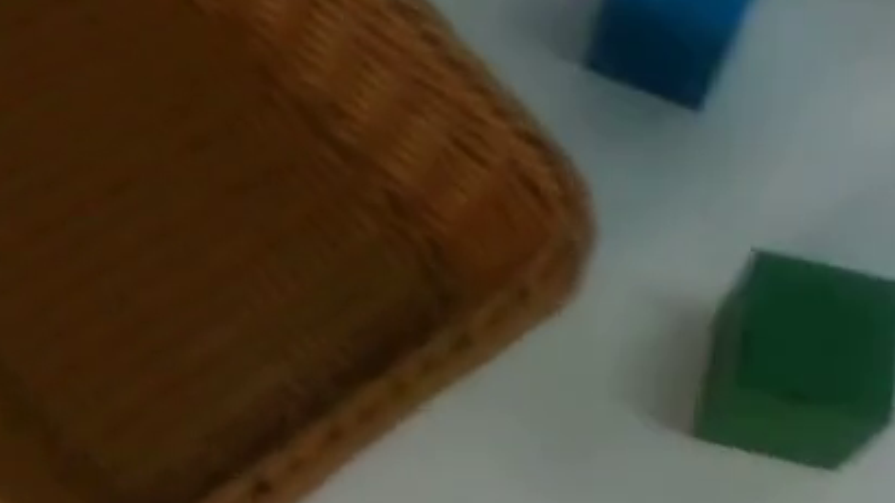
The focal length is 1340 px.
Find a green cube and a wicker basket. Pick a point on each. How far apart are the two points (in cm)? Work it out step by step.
Green cube: pixel (806, 333), depth ≈ 40.8 cm
Wicker basket: pixel (165, 202), depth ≈ 44.3 cm
Difference across the image ≈ 20.8 cm
Depth difference = 44.3 − 40.8 = 3.5 cm
Total distance = √(difference across the image² + depth difference²) = √(20.8² + 3.5²) = 21.1 cm
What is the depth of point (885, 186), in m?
0.492
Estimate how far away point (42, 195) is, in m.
0.439
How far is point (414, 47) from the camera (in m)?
0.416
